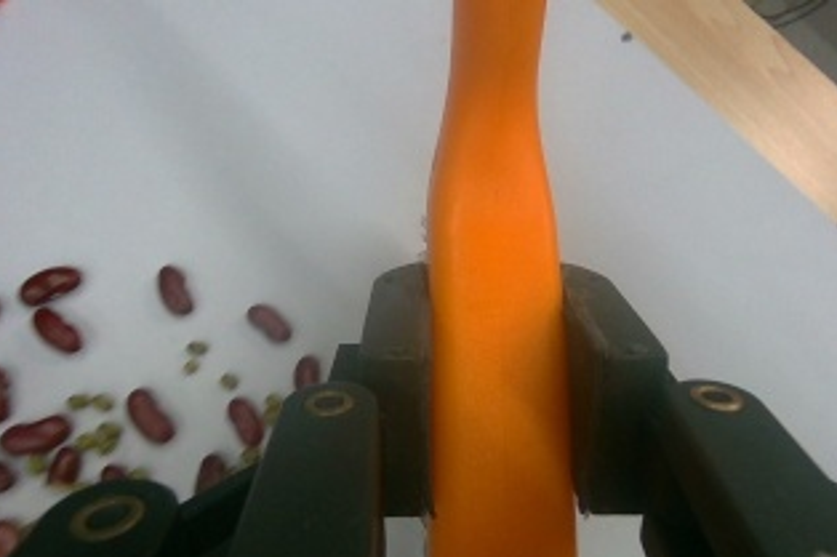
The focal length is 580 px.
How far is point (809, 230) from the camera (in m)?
0.239
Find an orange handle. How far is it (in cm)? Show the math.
Pixel: (502, 531)
Edges: (433, 319), (558, 319)
Span in the image = 558 - 433 = 125 px
Actual span ≈ 1.9 cm
Depth = focal length * actual span / span in the image = 580 * 1.9 / 125 = 8.8 cm
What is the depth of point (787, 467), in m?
0.061
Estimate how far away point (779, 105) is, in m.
0.282
